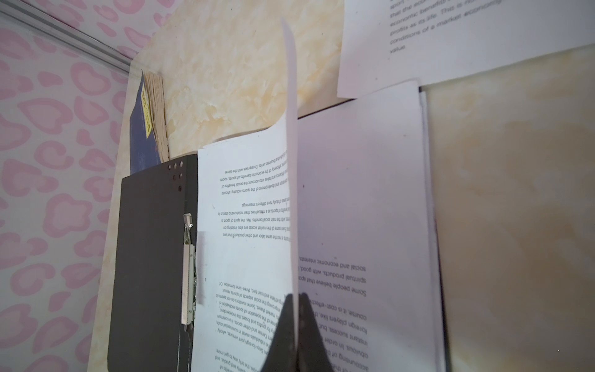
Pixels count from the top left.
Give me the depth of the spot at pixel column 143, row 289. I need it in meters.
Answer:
Close to 0.295m.
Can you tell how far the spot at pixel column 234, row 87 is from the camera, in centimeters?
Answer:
Roughly 24.0cm from the viewpoint.
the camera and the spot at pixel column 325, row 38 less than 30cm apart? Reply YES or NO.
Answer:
YES
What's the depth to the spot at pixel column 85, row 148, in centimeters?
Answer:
I'd say 49.9cm.
